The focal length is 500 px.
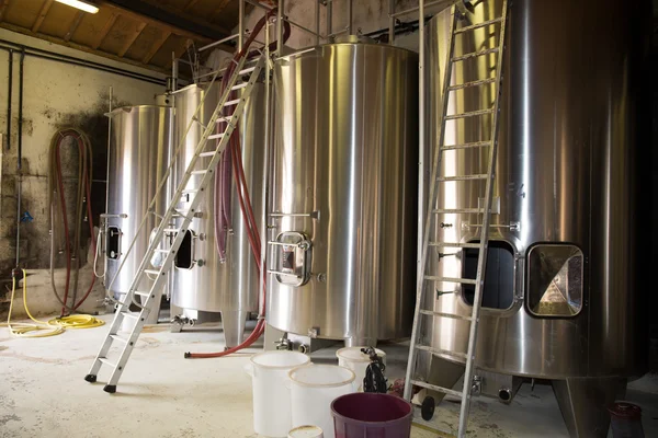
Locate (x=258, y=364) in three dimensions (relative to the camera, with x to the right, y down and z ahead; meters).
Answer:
(-0.41, 0.84, 2.88)

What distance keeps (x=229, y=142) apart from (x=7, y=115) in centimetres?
329

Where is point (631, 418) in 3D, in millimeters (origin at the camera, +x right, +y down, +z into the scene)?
(1560, 1033, 2570)

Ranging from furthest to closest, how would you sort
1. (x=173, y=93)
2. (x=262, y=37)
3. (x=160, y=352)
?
(x=262, y=37)
(x=173, y=93)
(x=160, y=352)

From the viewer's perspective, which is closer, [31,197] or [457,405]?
[457,405]

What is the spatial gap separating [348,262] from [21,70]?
5.17 meters

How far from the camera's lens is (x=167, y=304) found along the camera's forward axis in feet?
23.4

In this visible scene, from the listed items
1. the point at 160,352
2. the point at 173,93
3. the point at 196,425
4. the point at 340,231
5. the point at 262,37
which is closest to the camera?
the point at 196,425

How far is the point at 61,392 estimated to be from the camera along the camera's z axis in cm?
353

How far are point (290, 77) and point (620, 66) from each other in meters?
2.47

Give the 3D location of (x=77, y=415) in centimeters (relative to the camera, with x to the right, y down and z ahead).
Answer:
(-157, 123, 312)

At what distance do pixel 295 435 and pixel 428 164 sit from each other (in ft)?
6.94

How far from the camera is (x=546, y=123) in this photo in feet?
9.75

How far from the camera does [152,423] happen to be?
3.02 metres

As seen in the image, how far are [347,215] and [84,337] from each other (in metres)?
3.32

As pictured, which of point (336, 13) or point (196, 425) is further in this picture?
point (336, 13)

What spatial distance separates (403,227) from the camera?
160 inches

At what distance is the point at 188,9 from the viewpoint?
7.00 metres

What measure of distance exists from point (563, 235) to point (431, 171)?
3.17 ft

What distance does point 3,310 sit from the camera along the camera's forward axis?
6137 mm

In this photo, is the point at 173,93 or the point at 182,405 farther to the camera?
the point at 173,93

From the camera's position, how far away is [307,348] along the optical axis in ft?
13.9

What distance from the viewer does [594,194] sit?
2951 millimetres
